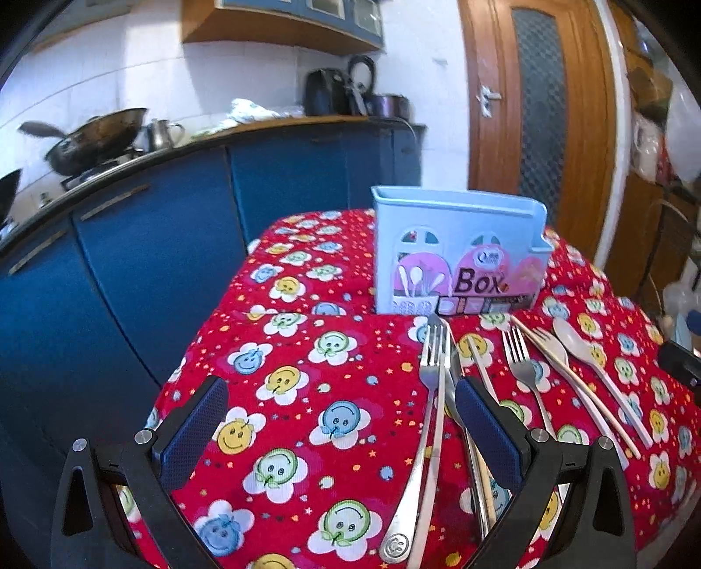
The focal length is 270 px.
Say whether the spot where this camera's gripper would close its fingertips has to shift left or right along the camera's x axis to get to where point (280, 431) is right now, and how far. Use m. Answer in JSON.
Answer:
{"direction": "left", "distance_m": 0.043}

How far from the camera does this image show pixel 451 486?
0.123 m

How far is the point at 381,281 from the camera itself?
24.6 cm

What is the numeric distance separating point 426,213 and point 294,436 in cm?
19.1

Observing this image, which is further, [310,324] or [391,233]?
[310,324]

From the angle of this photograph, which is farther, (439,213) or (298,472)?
(439,213)

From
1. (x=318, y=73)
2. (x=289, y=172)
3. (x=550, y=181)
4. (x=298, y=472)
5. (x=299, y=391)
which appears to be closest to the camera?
(x=298, y=472)

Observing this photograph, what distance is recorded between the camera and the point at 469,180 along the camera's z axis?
4.248 feet

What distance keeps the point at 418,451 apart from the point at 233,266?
0.632 meters

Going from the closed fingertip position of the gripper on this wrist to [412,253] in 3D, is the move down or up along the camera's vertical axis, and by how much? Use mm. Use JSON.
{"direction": "up", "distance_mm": 73}

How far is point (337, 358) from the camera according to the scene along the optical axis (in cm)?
21.7

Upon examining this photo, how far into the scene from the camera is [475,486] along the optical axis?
119 millimetres

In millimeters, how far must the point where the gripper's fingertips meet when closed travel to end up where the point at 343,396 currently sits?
66

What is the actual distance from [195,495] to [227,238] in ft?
1.953

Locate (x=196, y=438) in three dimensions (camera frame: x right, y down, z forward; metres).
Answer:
(-0.051, 0.048, 0.074)

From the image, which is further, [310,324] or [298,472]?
[310,324]

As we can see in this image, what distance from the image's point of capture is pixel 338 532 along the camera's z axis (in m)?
0.107

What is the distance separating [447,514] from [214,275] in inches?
25.76

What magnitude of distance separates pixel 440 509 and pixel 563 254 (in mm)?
437

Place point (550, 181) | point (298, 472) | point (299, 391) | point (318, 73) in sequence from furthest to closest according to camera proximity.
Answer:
point (550, 181)
point (318, 73)
point (299, 391)
point (298, 472)

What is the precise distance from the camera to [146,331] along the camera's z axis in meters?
0.488

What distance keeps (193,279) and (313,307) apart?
42.5 centimetres

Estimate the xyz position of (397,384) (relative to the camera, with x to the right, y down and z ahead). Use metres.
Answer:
(0.039, 0.063, 0.192)

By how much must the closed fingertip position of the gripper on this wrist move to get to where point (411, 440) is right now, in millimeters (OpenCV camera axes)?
(43, 56, 23)

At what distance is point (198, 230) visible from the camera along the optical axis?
1.756 ft

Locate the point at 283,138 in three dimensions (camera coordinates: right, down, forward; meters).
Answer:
(-0.167, -0.437, 0.629)

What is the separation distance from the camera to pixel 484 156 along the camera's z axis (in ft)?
3.800
